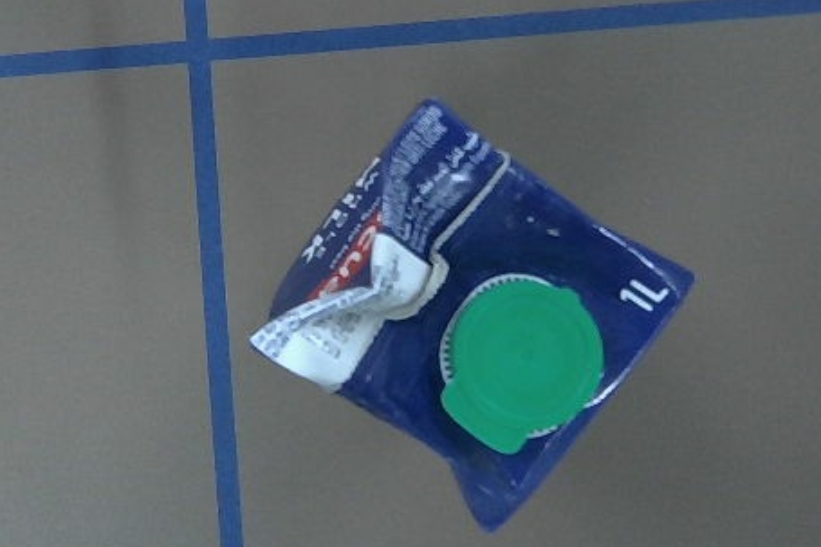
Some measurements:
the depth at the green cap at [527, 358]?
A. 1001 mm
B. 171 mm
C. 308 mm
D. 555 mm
B. 171 mm
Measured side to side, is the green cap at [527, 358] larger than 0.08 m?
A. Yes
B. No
B. No
